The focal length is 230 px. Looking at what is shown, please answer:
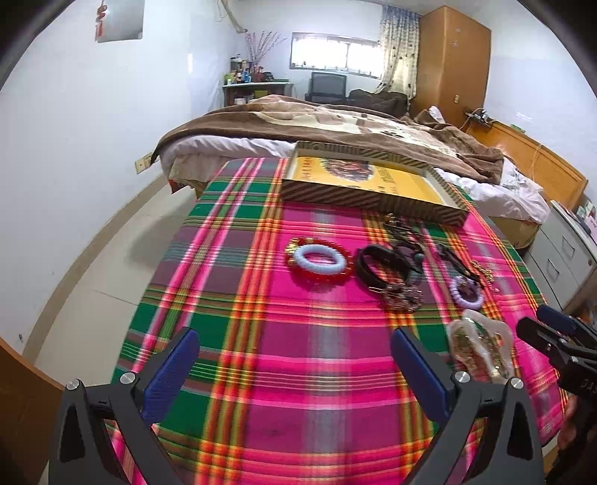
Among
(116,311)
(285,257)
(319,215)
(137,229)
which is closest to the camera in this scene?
(285,257)

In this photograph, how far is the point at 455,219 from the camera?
0.320 metres

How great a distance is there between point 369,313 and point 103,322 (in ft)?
3.309

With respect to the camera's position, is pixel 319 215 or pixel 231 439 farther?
pixel 319 215

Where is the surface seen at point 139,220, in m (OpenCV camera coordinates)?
(-0.966, -0.250, 1.161)

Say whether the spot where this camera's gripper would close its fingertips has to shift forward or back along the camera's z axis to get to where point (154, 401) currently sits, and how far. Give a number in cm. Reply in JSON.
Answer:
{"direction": "back", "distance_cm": 7.2}

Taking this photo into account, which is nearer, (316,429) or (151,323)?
(316,429)

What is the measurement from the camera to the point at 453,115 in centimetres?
148.7

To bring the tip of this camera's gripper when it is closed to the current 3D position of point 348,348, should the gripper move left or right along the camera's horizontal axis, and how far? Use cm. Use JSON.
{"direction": "right", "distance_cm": 4.4}

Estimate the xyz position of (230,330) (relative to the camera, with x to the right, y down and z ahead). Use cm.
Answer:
(-5.7, 5.9, 18.5)

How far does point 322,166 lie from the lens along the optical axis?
44.7cm

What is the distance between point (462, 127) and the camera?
4.912ft

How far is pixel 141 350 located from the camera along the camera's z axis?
159mm

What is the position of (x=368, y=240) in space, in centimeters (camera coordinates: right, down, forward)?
(9.4, -2.6, 28.4)

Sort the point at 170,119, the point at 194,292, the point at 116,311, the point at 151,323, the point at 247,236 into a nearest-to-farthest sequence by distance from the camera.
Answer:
the point at 151,323 → the point at 194,292 → the point at 247,236 → the point at 116,311 → the point at 170,119

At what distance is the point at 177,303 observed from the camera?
200mm

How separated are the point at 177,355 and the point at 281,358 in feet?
0.338

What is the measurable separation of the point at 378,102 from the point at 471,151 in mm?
1372

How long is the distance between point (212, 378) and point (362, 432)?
120mm

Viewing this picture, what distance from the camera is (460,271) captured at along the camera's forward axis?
250mm

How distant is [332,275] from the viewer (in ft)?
0.776

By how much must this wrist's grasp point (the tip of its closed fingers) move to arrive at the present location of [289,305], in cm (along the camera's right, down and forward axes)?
(-0.6, 0.6, 7.8)

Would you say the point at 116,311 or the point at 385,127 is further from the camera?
the point at 385,127

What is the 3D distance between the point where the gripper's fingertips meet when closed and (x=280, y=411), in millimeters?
74

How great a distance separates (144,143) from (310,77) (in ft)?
6.991

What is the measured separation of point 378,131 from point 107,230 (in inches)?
65.99

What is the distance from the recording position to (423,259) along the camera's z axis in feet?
0.825
